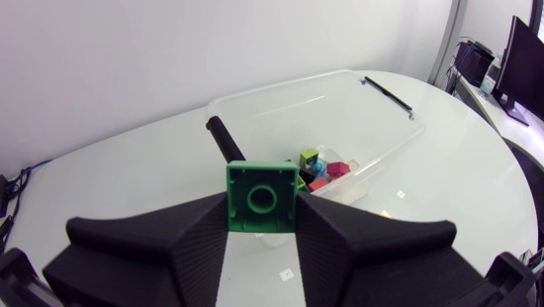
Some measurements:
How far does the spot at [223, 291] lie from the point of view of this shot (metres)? I'd estimate 0.279 metres.
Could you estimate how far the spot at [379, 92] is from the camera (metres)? Depth: 0.340 metres.
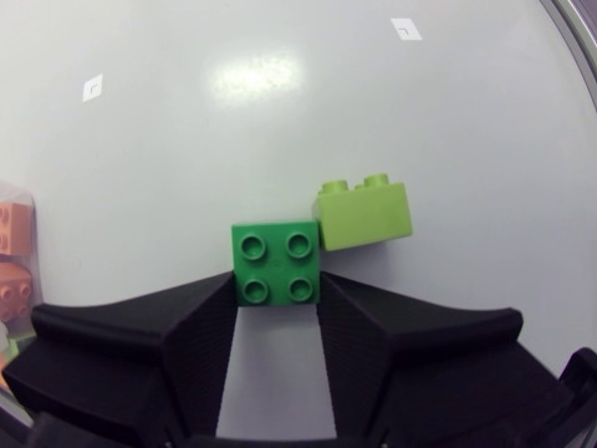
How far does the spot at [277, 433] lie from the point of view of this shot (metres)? I'd estimate 0.119 metres.
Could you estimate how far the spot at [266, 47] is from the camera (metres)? Depth: 0.127 metres.
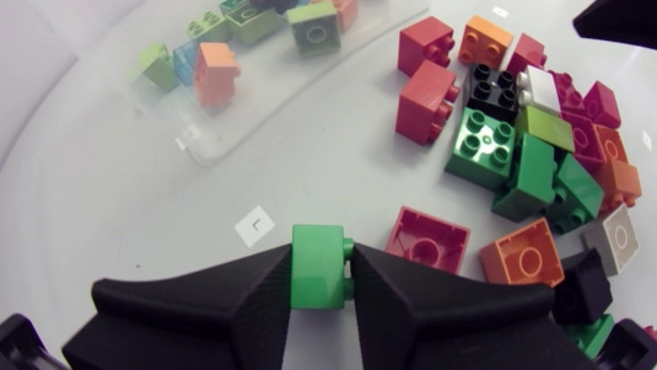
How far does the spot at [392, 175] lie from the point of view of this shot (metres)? I'd estimate 0.142 metres.
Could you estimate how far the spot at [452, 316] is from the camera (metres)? Depth: 0.037 metres.
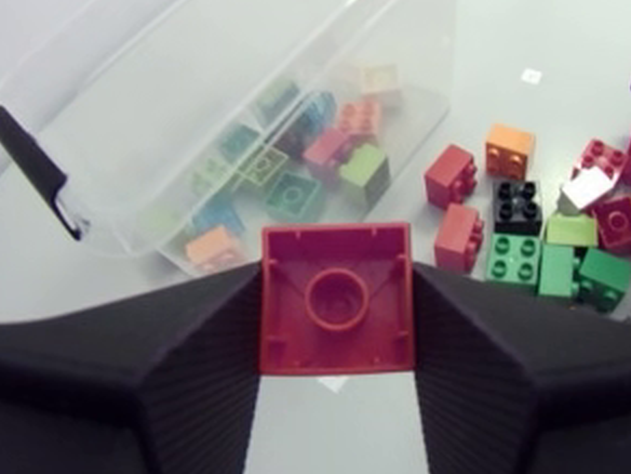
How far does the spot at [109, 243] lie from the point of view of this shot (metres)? I'd estimate 0.164 metres.
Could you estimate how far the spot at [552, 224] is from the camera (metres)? Depth: 0.267 metres.
